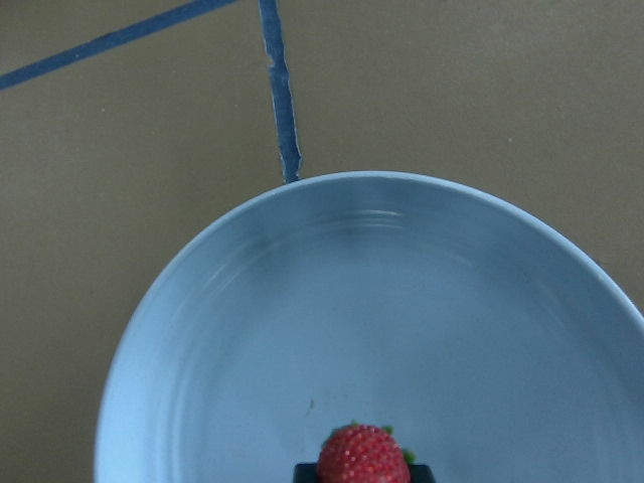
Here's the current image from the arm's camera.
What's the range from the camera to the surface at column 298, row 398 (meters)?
0.184 m
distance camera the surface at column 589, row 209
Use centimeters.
17.1 cm
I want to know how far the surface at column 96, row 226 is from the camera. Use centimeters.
23.4 cm
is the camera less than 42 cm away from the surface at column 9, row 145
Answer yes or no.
yes
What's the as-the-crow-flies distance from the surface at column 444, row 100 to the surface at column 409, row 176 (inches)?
2.0 in
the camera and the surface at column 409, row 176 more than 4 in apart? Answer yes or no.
yes
